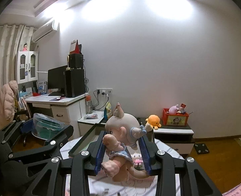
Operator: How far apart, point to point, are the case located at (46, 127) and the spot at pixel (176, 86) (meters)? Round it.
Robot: 1.43
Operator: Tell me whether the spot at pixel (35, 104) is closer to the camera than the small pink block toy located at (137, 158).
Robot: No
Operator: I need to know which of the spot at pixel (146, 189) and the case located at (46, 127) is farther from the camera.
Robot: spot at pixel (146, 189)
